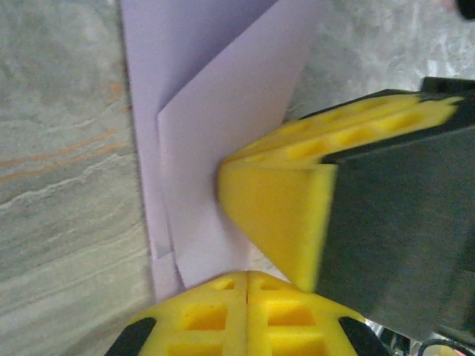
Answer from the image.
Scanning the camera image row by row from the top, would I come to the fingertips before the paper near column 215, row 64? no
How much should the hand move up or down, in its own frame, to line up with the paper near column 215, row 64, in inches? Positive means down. -2.6
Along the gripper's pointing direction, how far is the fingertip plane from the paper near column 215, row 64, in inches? 0.9
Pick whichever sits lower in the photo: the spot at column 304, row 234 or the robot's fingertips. the robot's fingertips
